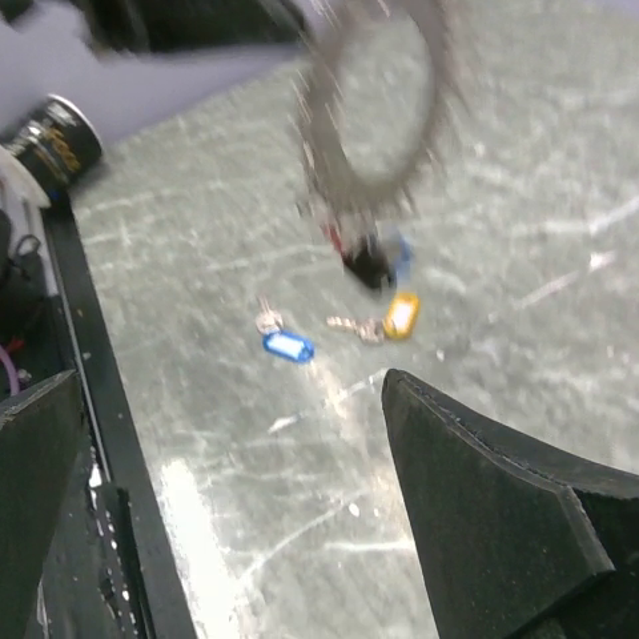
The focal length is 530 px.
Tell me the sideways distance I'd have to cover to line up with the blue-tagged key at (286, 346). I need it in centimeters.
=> It's 4 cm right.
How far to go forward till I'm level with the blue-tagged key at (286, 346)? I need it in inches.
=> Approx. 8 in.
